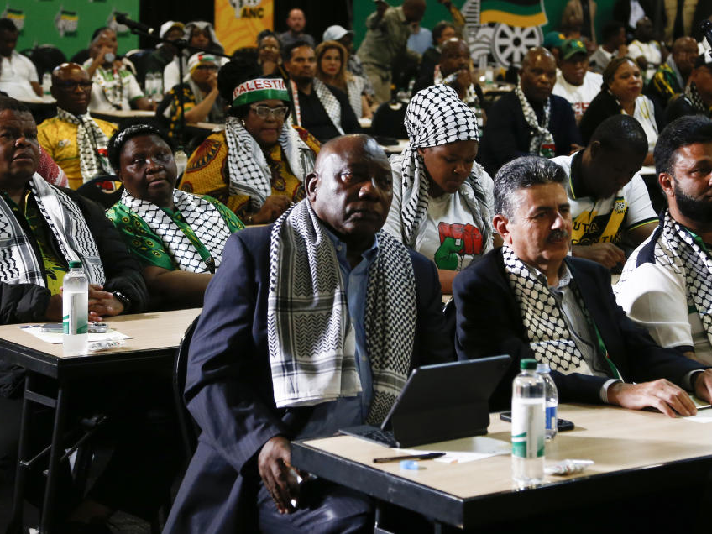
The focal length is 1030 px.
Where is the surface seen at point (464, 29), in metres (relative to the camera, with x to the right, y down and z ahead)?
(1.42, -3.10, 13.45)

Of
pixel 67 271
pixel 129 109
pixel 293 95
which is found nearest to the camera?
pixel 67 271

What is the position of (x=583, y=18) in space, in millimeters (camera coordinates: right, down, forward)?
(3244, -3531, 14663)

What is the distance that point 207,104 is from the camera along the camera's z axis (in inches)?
322

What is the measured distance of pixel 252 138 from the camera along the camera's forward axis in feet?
18.0

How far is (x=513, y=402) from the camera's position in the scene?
190cm

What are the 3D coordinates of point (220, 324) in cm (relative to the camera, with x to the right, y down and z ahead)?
(-31, 13, 236)

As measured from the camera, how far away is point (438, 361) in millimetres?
2619

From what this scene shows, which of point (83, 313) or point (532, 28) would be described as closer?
point (83, 313)

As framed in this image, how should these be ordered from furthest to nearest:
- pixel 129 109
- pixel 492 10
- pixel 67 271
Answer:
pixel 492 10, pixel 129 109, pixel 67 271

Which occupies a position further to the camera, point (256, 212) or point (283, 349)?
point (256, 212)

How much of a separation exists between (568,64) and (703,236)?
22.0 ft

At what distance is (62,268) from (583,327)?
1.97 m

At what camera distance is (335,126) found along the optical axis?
761cm

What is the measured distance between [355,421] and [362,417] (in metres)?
0.02

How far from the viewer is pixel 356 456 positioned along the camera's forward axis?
6.32 ft

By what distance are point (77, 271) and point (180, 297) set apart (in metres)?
0.81

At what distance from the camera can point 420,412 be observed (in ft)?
6.57

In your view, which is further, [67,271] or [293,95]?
[293,95]

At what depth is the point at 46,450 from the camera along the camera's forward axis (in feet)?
10.2

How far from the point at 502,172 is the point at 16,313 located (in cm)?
167

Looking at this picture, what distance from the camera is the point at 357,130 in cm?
790

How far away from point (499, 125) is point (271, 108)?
204cm
